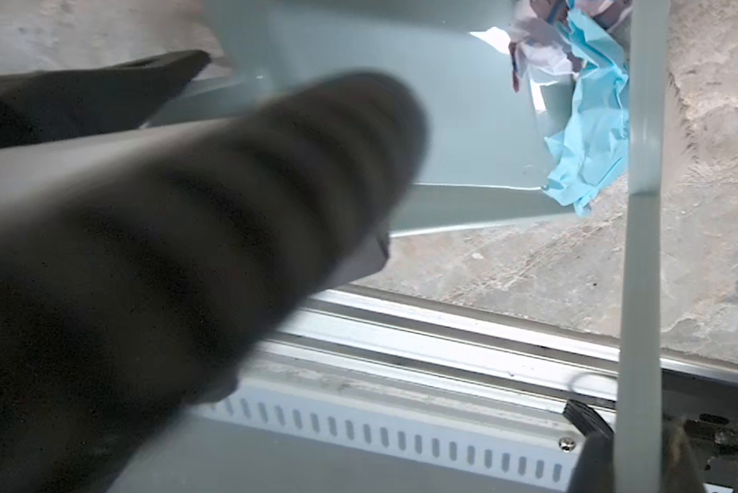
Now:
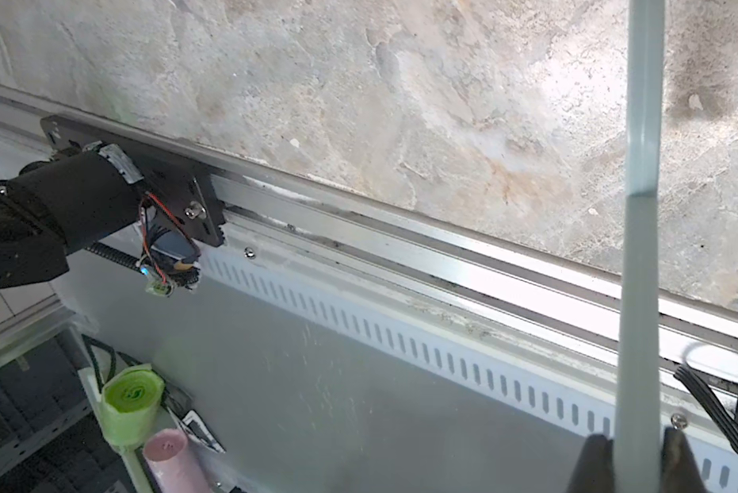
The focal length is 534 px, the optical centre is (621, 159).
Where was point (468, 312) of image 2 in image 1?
[322, 365]
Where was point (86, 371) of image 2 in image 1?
out of view
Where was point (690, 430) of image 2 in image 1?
[577, 449]
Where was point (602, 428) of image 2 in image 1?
[483, 458]
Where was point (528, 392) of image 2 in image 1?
[397, 437]
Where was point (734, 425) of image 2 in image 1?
hidden
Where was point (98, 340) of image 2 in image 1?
out of view
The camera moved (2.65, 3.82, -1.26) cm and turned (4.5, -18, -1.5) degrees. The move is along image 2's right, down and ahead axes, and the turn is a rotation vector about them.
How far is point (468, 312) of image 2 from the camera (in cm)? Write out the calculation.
Same point in image 1: (322, 365)
Lens distortion: small, but non-square pixels can throw off triangulation
Estimated depth ≈ 34.9 cm
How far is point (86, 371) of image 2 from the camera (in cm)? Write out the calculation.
Same point in image 1: out of view, so can't triangulate
Estimated depth ≈ 73.1 cm
